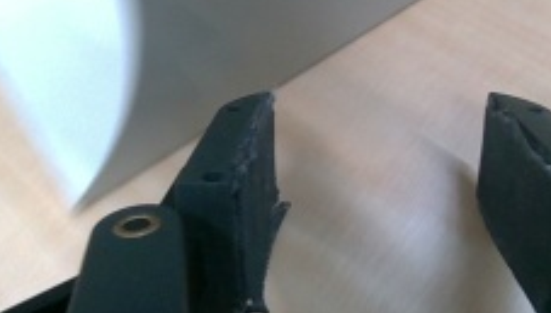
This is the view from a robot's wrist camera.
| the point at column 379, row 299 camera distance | 3.9 inches |
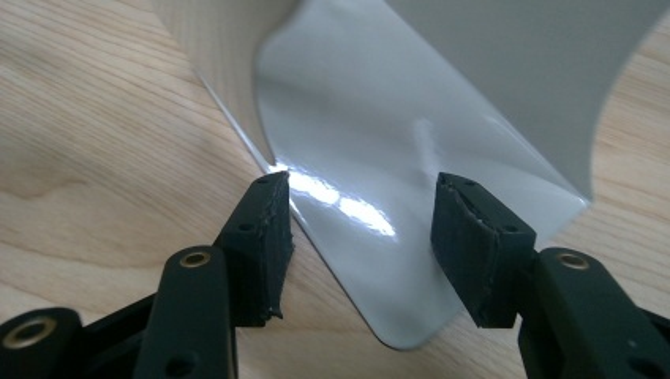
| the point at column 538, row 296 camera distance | 2.5 inches |
